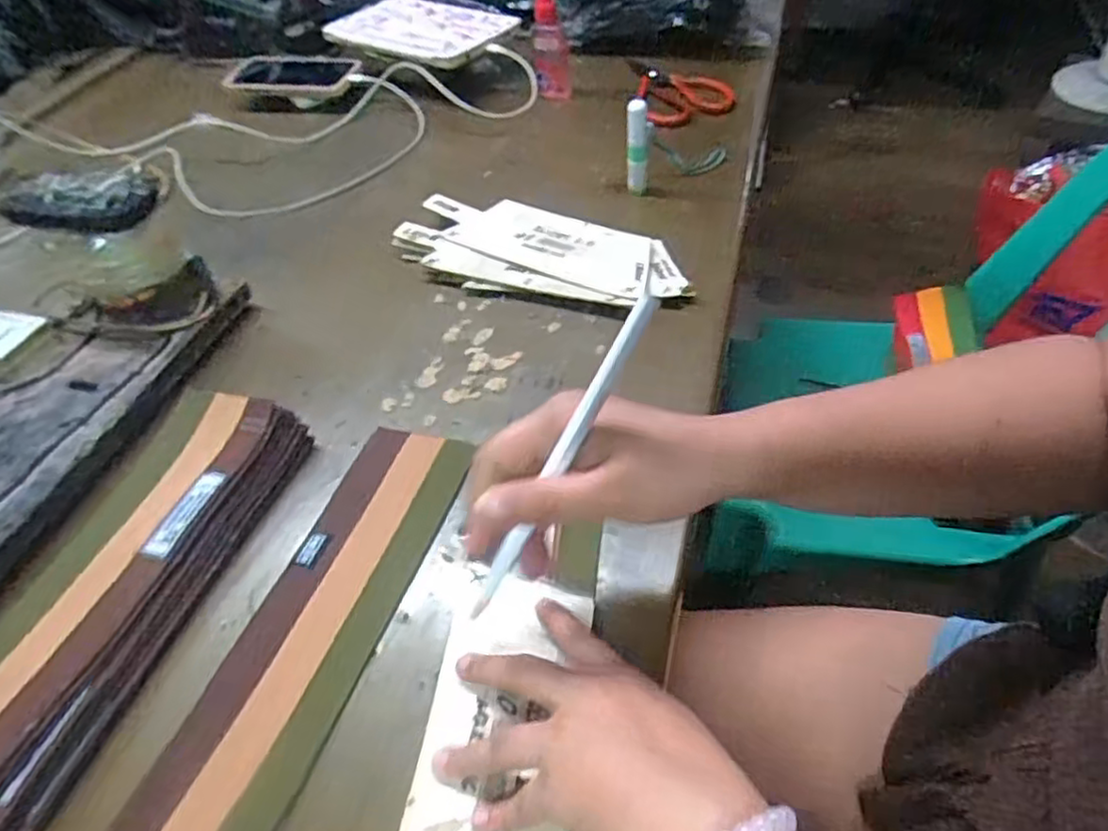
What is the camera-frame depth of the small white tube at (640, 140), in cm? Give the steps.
Opposite edges: (640, 97), (638, 195)
True span across the view ≈ 9.1 cm
Span in pixels = sqrt((640 - 638)^2 + (195 - 97)^2) = 98 px
Focal length ≈ 680 px
Depth = focal length * true span / span in pixels = 680 * 9.1 / 98 = 63.1 cm
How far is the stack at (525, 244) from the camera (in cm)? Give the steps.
Opposite edges: (393, 242), (690, 282)
True span across the view ≈ 25.7 cm
Span in pixels = sqrt((690 - 393)^2 + (282 - 242)^2) = 300 px
Depth = focal length * true span / span in pixels = 680 * 25.7 / 300 = 58.3 cm
